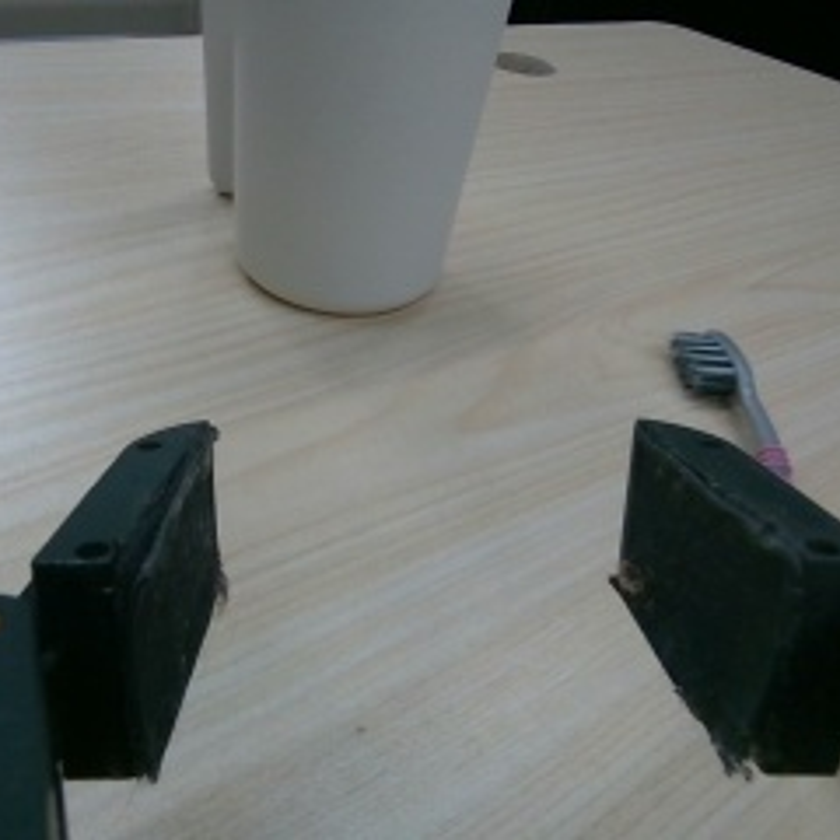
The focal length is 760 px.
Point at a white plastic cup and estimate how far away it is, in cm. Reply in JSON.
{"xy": [362, 71], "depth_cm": 18.6}
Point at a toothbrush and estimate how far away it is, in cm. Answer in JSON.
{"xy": [715, 376], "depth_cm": 22.6}
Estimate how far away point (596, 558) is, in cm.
17.6
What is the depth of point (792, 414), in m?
0.229
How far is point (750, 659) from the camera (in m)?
0.072
